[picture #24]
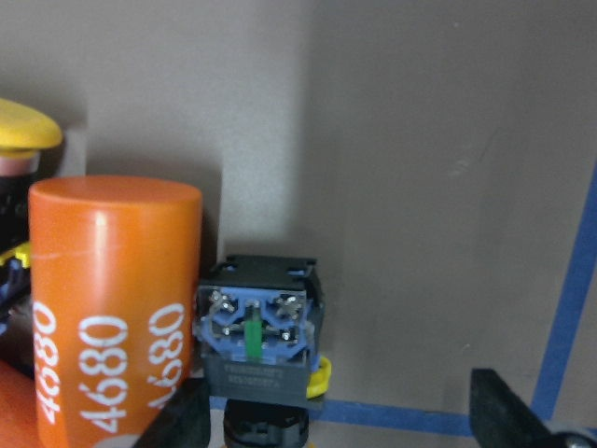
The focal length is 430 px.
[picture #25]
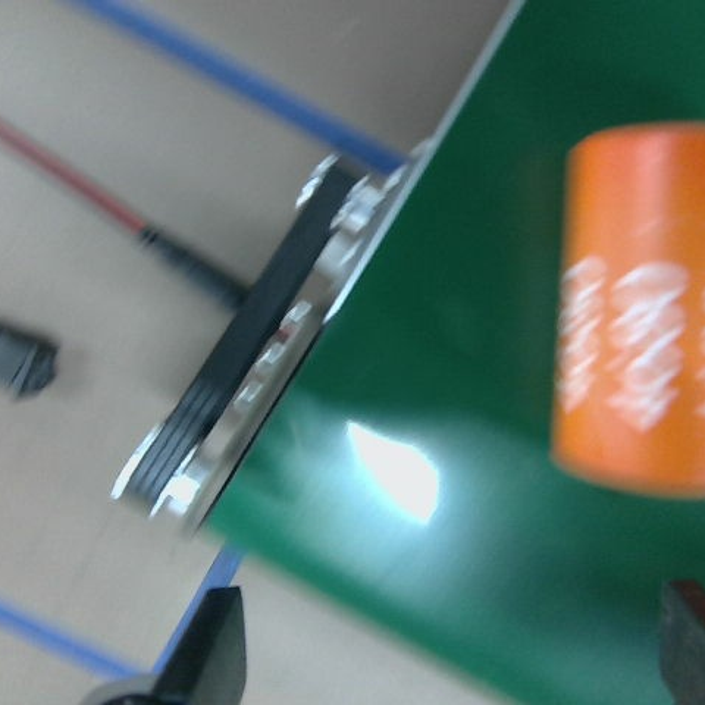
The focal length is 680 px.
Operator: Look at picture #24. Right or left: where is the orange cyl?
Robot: Left
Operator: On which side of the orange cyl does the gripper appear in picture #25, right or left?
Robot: Left
